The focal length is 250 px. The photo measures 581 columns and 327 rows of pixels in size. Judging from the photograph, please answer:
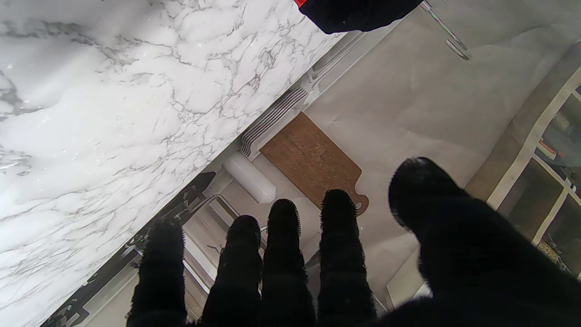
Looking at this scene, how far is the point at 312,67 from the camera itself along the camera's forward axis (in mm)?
714

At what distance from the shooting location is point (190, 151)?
43.7 cm

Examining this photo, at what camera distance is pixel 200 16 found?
0.20 metres

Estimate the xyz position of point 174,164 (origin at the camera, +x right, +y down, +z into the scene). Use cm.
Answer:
(-18.5, -0.3, 41.7)

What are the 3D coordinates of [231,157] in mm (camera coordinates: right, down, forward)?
(-139, -25, 663)

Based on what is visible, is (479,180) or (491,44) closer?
(479,180)

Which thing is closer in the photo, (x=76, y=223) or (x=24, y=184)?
(x=24, y=184)

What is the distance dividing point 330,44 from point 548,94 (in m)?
0.70

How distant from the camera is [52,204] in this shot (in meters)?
0.23

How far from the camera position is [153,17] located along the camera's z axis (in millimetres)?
168

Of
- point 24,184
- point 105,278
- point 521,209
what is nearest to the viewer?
point 24,184

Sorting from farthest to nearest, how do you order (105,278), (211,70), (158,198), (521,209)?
1. (521,209)
2. (105,278)
3. (158,198)
4. (211,70)

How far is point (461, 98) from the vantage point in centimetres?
72.4

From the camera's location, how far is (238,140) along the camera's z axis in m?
0.67

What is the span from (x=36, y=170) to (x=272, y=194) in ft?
1.65

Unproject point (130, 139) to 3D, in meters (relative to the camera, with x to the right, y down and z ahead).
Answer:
(-0.161, -0.028, 0.259)

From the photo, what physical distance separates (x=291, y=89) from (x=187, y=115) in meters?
0.43

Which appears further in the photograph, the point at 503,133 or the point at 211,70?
the point at 503,133

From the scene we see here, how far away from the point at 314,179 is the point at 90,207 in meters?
0.49

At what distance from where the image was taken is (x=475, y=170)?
70.1 centimetres

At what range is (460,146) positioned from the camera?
70.6 centimetres

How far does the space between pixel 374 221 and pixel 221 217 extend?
1.347 ft

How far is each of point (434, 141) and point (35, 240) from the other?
0.83 meters
